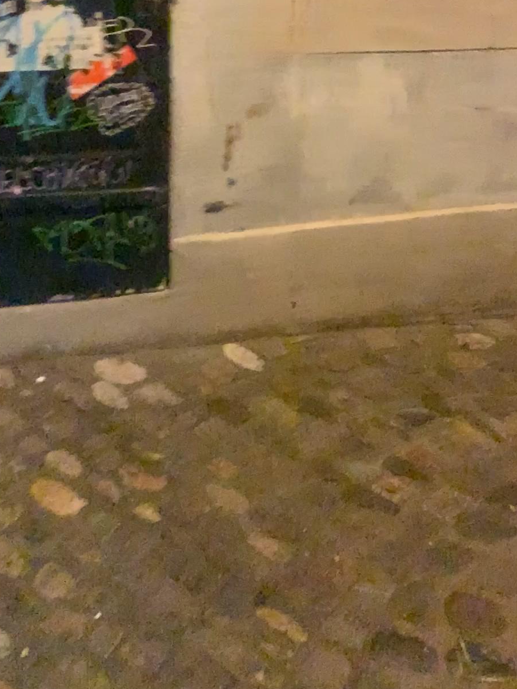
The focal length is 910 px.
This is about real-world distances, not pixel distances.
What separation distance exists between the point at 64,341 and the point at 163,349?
0.81 feet

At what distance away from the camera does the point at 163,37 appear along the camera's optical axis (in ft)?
6.53

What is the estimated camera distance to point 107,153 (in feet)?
6.78

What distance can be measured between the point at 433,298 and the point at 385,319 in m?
0.15

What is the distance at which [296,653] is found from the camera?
157cm

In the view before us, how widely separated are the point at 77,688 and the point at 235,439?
2.28 ft

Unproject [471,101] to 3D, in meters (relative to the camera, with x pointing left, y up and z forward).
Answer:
(-0.56, 0.64, 2.35)

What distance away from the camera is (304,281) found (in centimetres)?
240

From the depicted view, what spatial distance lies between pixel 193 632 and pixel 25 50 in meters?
1.21

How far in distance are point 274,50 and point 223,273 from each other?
0.57 meters

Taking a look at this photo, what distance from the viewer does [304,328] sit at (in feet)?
8.05

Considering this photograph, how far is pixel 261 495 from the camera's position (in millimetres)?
1907

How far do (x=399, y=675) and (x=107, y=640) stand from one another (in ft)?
1.57

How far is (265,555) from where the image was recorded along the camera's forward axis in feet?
5.79

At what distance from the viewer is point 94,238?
215 cm

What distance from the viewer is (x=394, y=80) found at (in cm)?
224

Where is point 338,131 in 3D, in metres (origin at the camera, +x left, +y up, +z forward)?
(-0.20, 0.53, 2.25)

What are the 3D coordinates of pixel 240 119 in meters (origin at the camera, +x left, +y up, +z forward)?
(0.04, 0.54, 2.14)

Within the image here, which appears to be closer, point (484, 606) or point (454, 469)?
point (484, 606)
